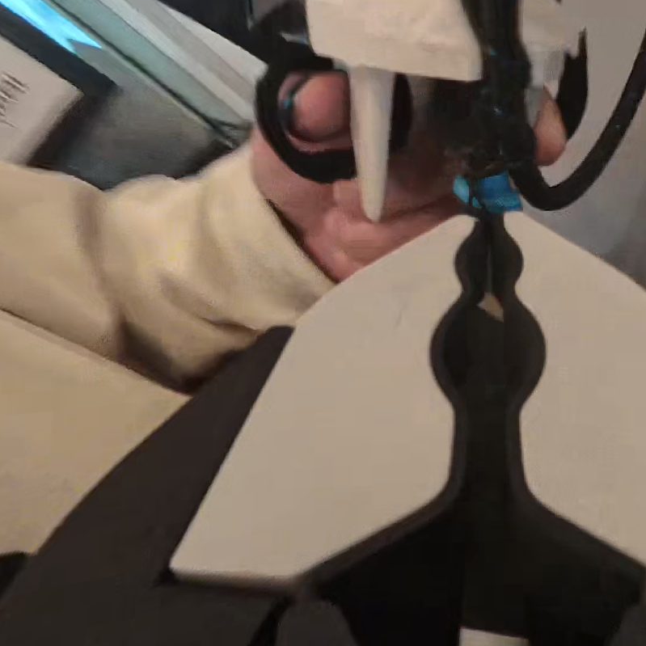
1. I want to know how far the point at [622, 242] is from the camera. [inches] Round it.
9 in
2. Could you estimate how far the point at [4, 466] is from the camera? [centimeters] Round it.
30 cm
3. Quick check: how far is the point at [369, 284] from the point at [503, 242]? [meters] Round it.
0.03 m
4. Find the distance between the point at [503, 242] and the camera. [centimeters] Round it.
11 cm
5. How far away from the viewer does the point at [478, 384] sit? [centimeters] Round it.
25 cm
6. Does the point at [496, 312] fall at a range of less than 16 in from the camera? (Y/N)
Y
